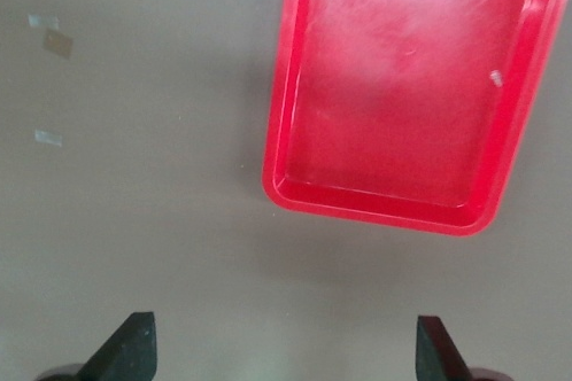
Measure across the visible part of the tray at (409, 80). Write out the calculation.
Physical size ≈ 26.1 cm
Edges: (280, 37), (541, 77)
Apparent size = √((541 - 280)² + (77 - 37)²) = 264 px
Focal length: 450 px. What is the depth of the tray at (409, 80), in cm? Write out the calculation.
Distance from the camera = focal length · physical size / apparent size = 450 · 26.1 / 264 = 44.5 cm
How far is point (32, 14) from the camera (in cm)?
46.7
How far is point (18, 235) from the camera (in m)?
0.561
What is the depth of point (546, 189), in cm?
51.1
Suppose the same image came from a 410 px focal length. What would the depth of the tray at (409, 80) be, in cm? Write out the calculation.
Distance from the camera = focal length · physical size / apparent size = 410 · 26.1 / 264 = 40.5 cm
